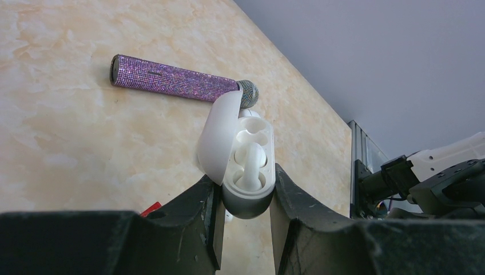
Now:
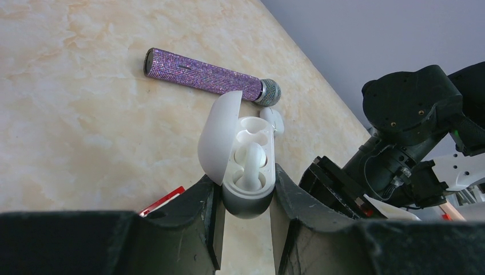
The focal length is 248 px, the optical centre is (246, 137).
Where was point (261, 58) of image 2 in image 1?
[236, 59]
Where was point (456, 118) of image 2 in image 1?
moved
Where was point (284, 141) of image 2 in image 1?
hidden
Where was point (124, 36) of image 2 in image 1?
[86, 44]
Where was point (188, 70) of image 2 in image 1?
[158, 76]
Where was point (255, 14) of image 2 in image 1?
[228, 14]
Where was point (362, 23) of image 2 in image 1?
[335, 18]
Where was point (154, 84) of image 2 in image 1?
[123, 93]
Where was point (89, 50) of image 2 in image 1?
[45, 60]
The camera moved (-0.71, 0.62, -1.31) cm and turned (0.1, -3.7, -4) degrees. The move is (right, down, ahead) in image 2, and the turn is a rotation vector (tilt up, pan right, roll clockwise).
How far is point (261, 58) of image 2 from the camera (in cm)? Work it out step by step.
Same point in image 1: (236, 59)
Lens distortion: small
With the camera's turn undone = (236, 59) rotated by (-0.1, 3.7, 4) degrees = (257, 60)
Parallax in x = 257 - 261 = -4 px, too small to triangulate
Depth ~ 56.0 cm
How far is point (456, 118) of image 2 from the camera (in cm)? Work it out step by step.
Same point in image 1: it moved, so can't triangulate
Depth ~ 23.7 cm
